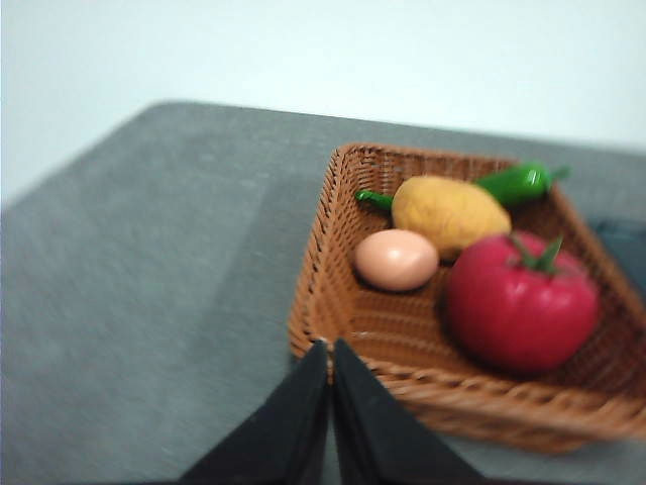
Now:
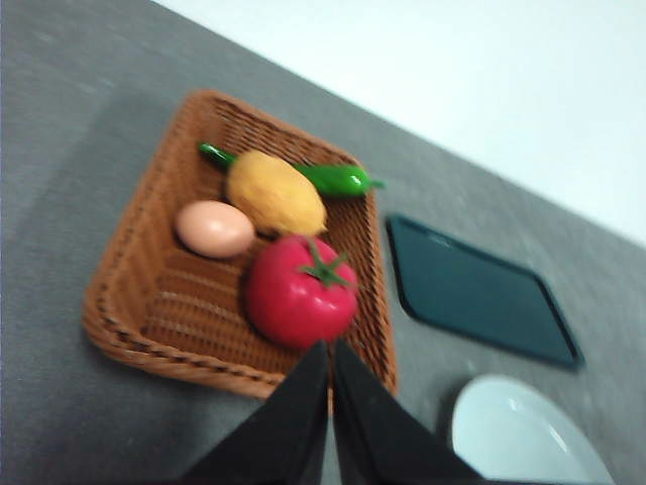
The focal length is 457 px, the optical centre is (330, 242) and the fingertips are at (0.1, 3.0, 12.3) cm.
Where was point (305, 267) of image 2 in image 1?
[516, 261]
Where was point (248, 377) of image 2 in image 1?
[489, 391]
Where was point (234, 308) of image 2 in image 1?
[439, 340]
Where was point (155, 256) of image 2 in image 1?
[343, 295]
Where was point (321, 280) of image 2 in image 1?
[542, 270]
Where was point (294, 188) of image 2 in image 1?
[466, 197]
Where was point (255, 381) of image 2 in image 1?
[499, 396]
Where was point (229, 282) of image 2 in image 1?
[425, 314]
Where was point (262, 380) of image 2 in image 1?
[509, 394]
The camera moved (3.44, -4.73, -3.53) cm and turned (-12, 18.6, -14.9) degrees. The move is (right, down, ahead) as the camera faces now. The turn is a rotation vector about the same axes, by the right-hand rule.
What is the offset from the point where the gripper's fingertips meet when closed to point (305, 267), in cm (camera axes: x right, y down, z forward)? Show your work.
Same point in image 1: (516, 261)
Lens distortion: small
Without the rotation = (516, 261) rotated by (12, -18.6, 14.9) degrees = (362, 193)
Disparity in y = 193 - 267 = -74 px
Pixels from centre = 193 - 242 = -49 px
Depth = (focal length * move down - pixels from centre * move ahead) / disparity = (457 * (-4.73) - (-49) * (-3.53)) / (-74) = (-2161.61 - 172.97) / (-74) = -2334.58 / (-74) = 31.5 cm
Right of the camera = (x - centre x) * depth / focal length = (305 - 330) * 31.5 / 457 = -1.7 cm
Down from the camera = (y - centre y) * depth / focal length = (267 - 242) * 31.5 / 457 = 1.7 cm
From the fingertips = (right, down, depth) - fingertips = (-1.7, 1.7, 31.5) - (0.1, 3.0, 12.3) = (-1.8, -1.3, 19.2) cm
If I closed now, would that point be between the fingertips? no
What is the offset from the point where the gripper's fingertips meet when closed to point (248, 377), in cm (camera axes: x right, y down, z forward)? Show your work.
Same point in image 1: (489, 391)
Lens distortion: small
Without the rotation = (489, 391) rotated by (12, -18.6, 14.9) degrees = (305, 300)
Disparity in y = 300 - 377 = -77 px
Pixels from centre = 300 - 242 = 58 px
Depth = (focal length * move down - pixels from centre * move ahead) / disparity = (457 * (-4.73) - 58 * (-3.53)) / (-77) = (-2161.61 - (-204.74)) / (-77) = -1956.87 / (-77) = 25.4 cm
Right of the camera = (x - centre x) * depth / focal length = (248 - 330) * 25.4 / 457 = -4.6 cm
Down from the camera = (y - centre y) * depth / focal length = (377 - 242) * 25.4 / 457 = 7.5 cm
From the fingertips = (right, down, depth) - fingertips = (-4.6, 7.5, 25.4) - (0.1, 3.0, 12.3) = (-4.7, 4.5, 13.1) cm
If I closed now, would that point be between the fingertips? no
